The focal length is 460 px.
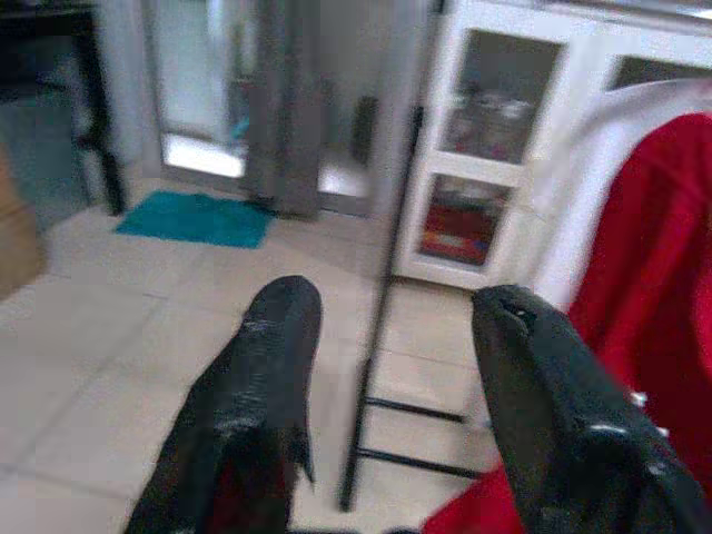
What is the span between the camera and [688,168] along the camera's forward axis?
0.309m

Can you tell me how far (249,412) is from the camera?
6.0 centimetres

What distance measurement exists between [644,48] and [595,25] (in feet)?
0.396

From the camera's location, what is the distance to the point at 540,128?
1.112 meters

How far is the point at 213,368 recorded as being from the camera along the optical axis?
69 millimetres

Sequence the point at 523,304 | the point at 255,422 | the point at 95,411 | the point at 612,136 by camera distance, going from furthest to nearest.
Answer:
the point at 95,411, the point at 612,136, the point at 523,304, the point at 255,422

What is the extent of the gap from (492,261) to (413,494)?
27.67 inches

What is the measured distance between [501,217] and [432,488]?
2.387 feet

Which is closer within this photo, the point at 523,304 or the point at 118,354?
the point at 523,304

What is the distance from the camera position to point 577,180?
69.4cm

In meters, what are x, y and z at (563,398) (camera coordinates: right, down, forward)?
(0.028, 0.018, 0.063)

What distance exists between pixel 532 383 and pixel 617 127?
71.1cm

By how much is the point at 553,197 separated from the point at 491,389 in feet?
2.389

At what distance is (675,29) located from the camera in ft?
3.175

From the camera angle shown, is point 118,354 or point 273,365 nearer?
point 273,365

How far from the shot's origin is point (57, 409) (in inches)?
36.09

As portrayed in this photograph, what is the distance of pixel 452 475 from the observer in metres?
0.897

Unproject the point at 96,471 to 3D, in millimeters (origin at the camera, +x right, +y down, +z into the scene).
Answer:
(-492, 380, 839)

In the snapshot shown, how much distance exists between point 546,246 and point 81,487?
0.922m

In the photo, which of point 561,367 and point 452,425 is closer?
point 561,367

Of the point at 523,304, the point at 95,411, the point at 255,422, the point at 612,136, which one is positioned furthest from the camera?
the point at 95,411

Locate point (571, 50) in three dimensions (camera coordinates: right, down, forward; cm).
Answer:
(47.0, -48.3, 101.3)

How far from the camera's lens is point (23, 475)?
823 millimetres
